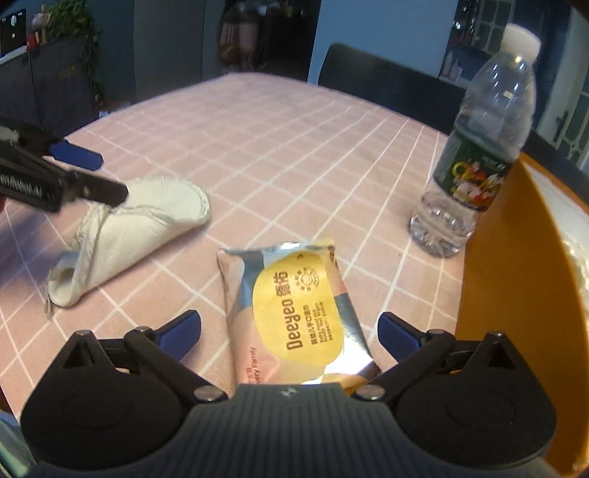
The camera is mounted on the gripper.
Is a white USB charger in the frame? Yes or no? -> no
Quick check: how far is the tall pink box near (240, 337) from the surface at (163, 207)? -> I can't find the tall pink box in this picture.
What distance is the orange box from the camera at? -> around 12.3 centimetres
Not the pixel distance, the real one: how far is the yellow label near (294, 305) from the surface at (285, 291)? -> around 1.0 centimetres
